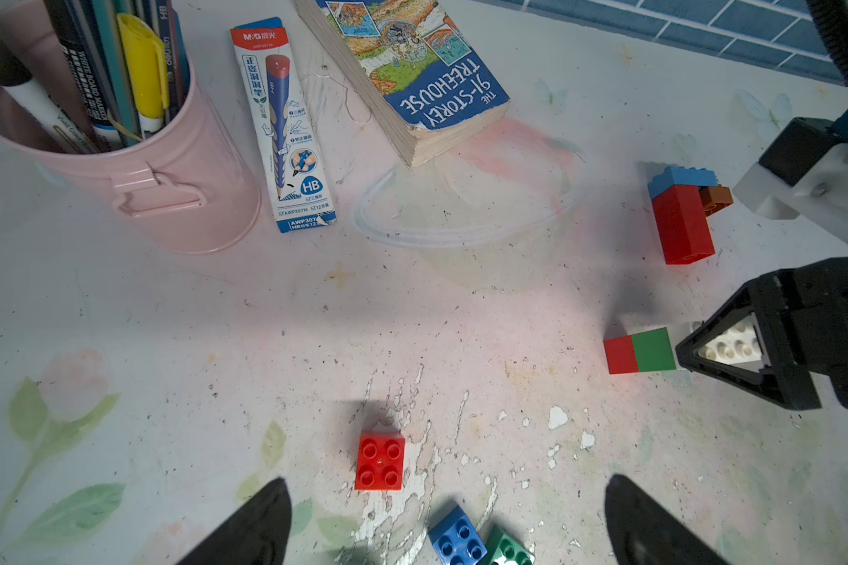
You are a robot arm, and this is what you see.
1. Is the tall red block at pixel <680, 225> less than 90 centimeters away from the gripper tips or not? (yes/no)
Yes
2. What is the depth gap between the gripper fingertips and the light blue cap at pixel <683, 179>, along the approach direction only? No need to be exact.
Estimated 31 centimeters.
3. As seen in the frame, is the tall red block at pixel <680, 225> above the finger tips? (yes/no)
Yes.
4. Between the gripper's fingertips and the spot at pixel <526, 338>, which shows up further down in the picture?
The gripper's fingertips are further down in the picture.
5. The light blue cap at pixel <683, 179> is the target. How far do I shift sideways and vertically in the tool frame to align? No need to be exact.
Move 26 centimeters to the right and 4 centimeters up.
